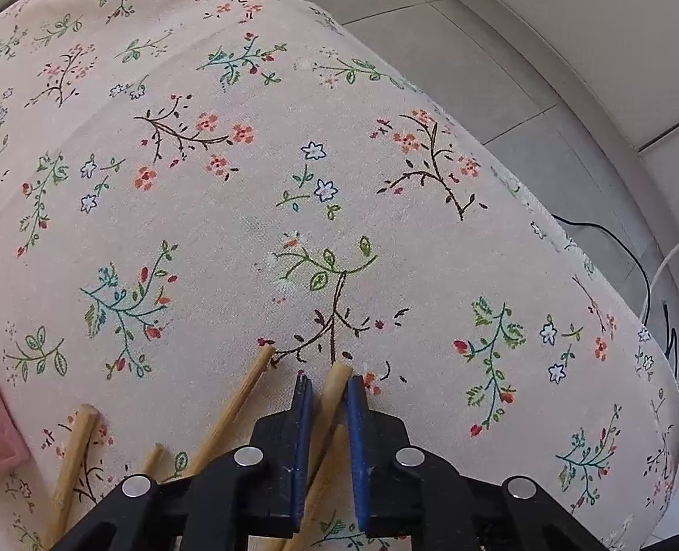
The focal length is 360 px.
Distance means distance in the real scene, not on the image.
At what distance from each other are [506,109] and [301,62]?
45.7 centimetres

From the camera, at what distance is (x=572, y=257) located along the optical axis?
0.172 meters

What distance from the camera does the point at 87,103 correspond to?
13.9cm

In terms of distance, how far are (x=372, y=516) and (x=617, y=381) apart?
15.0 cm

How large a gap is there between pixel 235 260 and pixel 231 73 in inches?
3.67

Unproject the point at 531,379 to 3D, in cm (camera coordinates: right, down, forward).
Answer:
(8.0, 4.2, 13.1)

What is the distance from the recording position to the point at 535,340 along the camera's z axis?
0.135 meters

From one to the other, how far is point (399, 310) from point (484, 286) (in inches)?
1.47

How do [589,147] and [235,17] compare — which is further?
[589,147]

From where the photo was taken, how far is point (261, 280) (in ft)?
0.423

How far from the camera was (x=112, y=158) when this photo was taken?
0.133 metres

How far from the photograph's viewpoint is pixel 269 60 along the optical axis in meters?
0.149

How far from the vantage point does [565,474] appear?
0.407 ft

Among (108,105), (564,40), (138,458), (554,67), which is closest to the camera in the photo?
(138,458)

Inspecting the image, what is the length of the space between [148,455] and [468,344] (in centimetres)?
12.9

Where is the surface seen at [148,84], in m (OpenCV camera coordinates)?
(-0.093, -0.096, 0.143)

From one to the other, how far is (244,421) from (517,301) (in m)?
0.117

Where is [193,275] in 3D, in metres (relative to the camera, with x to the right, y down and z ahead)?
(-0.054, -0.001, 0.127)

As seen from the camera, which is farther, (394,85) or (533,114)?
(533,114)

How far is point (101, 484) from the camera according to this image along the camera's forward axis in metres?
0.105

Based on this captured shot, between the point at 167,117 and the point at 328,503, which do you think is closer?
the point at 328,503

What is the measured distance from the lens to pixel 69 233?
0.410 ft

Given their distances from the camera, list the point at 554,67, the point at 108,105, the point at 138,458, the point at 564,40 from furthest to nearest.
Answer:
the point at 554,67
the point at 564,40
the point at 108,105
the point at 138,458
